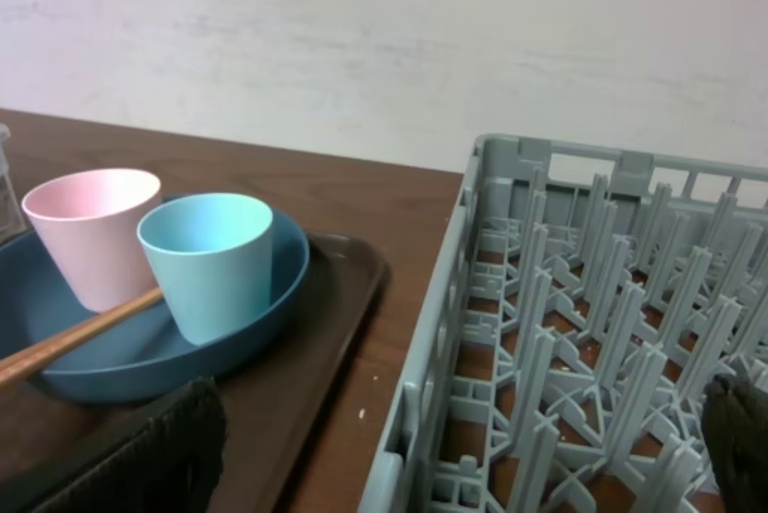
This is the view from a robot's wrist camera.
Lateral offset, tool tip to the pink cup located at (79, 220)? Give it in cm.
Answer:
22.3 centimetres left, roughly.
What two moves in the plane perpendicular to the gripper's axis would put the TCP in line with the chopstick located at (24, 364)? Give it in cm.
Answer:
It's 20.4 centimetres left and 7.7 centimetres down.
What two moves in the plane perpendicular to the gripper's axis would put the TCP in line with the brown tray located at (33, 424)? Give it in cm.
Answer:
You'd move 23.2 centimetres left and 13.1 centimetres down.
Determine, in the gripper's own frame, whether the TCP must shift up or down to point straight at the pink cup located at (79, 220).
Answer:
Go down.
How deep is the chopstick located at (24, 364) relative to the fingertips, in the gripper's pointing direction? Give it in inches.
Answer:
Roughly 4.3 inches.
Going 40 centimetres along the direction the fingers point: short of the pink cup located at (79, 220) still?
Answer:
No.
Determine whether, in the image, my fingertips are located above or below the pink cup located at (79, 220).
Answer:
In the image, the fingertips are below the pink cup located at (79, 220).
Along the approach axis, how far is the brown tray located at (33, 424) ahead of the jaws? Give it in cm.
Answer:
Approx. 12.6 centimetres.
